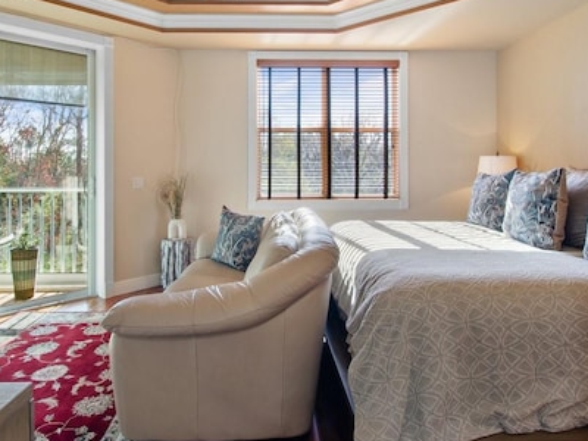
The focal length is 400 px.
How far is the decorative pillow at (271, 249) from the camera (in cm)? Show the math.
Endpoints: (282, 211), (251, 277)
Actual span ≈ 39.7 cm
Span in the image = √((282 - 251)² + (277 - 211)²) = 73 px
Distance from the camera = focal length × actual span / span in the image = 400 × 39.7 / 73 = 217.5 cm
